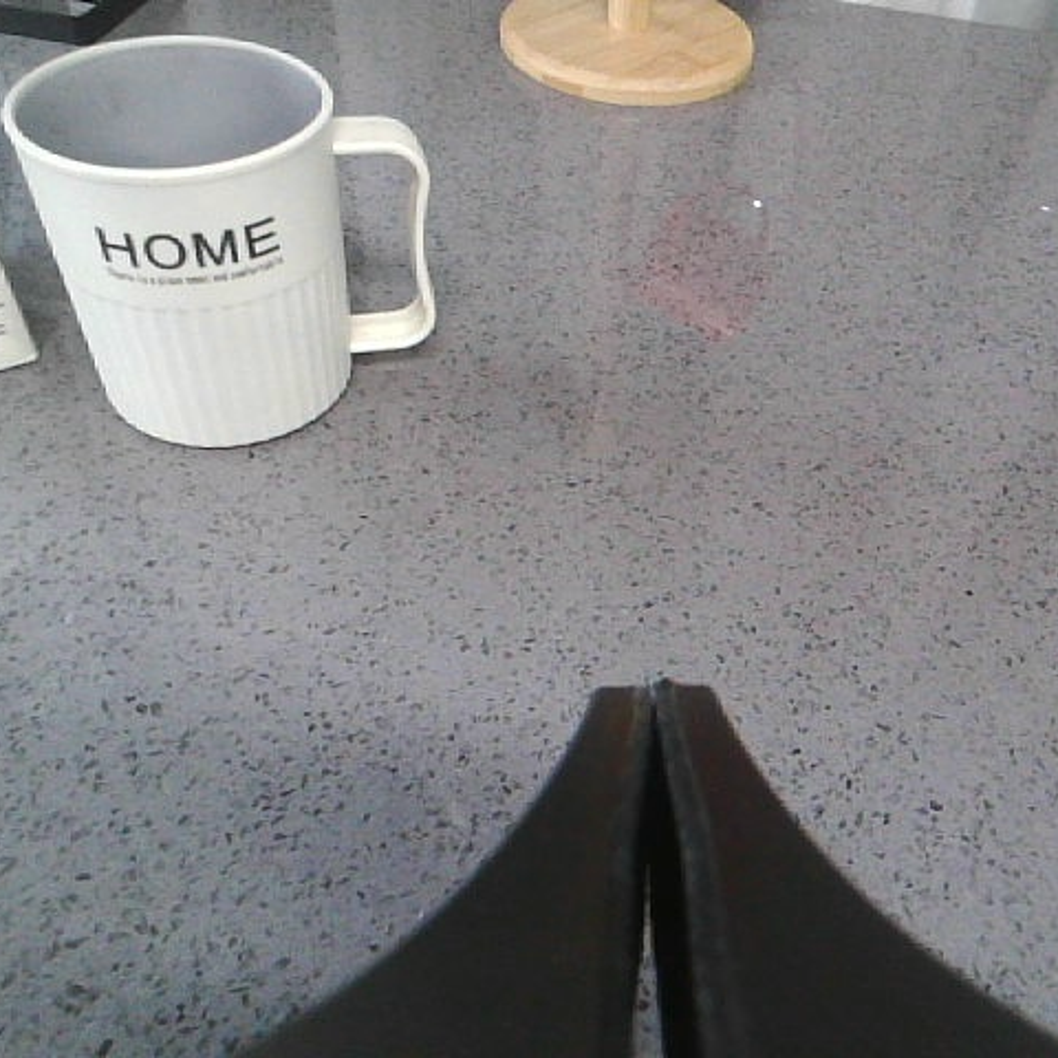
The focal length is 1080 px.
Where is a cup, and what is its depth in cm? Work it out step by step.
Position in the image: (223, 263)
Endpoints: (67, 285), (419, 151)
Size in pixels = sqrt((419 - 67)^2 + (285 - 151)^2) = 377 px
True size: about 10.4 cm
Distance = focal length * true size / size in pixels = 1080 * 10.4 / 377 = 29.8 cm
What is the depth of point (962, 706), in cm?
29.9
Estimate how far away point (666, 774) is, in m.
0.09
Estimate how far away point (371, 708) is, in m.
0.28
